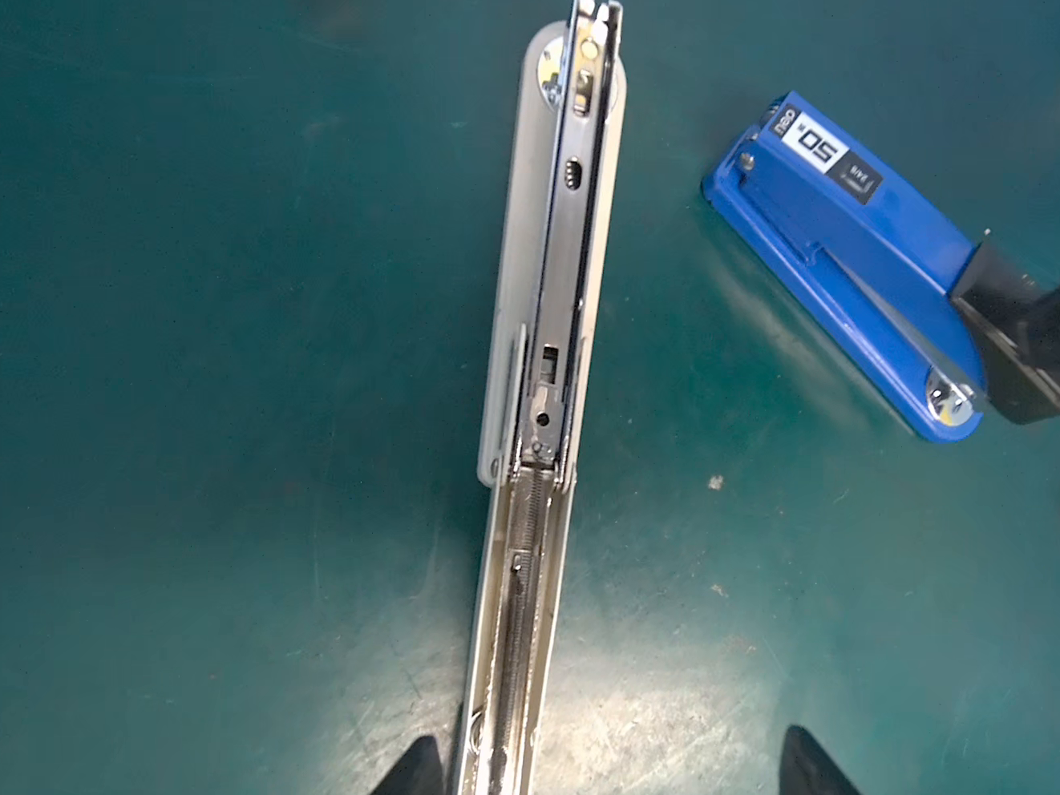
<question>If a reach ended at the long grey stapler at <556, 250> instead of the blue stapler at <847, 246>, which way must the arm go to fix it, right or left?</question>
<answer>Right.</answer>
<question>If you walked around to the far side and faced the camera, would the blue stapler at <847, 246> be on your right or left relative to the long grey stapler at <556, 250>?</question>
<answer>Left.</answer>
